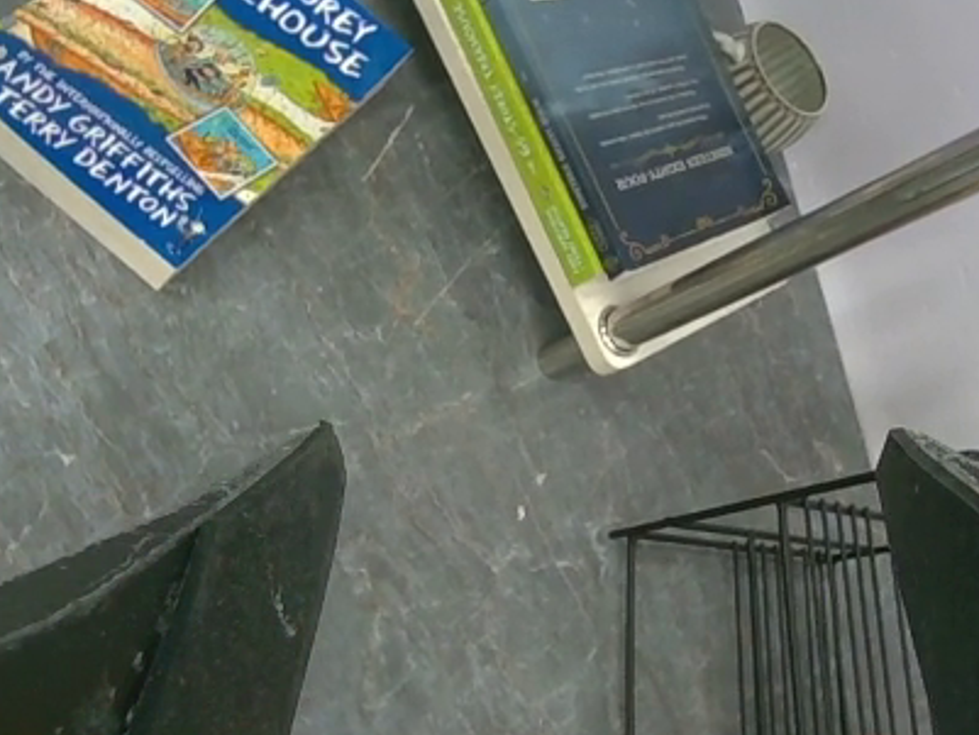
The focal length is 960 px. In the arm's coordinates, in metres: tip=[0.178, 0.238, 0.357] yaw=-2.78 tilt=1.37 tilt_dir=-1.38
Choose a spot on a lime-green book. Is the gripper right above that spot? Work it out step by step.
Lime-green book: at (494, 74)
Going straight down, the gripper lands at: (84, 652)
Offset right in the picture: about 0.123 m
Offset up in the picture: about 0.306 m
Picture right, in the arm's axes = (cos(yaw), sin(yaw)) = (cos(-2.78), sin(-2.78)) = (-0.935, -0.354)
Picture up, in the arm's axes = (-sin(yaw), cos(yaw)) = (0.354, -0.935)
Move = offset right * picture right + offset up * picture up = 0.123 * (-0.935, -0.354) + 0.306 * (0.354, -0.935) = (-0.007, -0.330) m
Target = tip + move = (0.178, 0.238) + (-0.007, -0.330) = (0.171, -0.092) m
Distance to move = sqrt((-0.007)^2 + (-0.330)^2) = 0.330 m
Lined up (within 0.02 m)? 0.330 >= 0.02, so no
